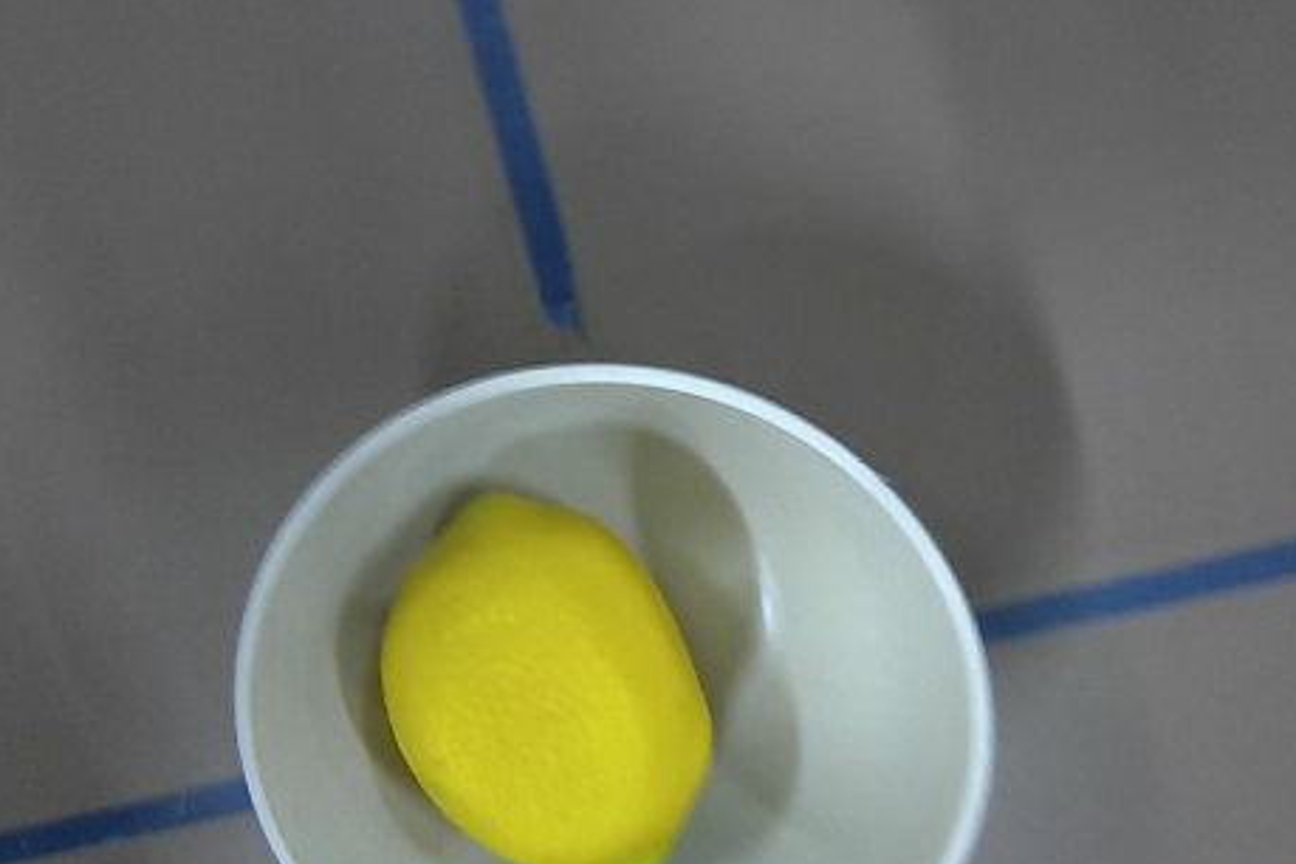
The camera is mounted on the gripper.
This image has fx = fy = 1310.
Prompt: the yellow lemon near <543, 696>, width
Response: 7.6 centimetres

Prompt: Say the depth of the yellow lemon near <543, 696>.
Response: 27.1 centimetres

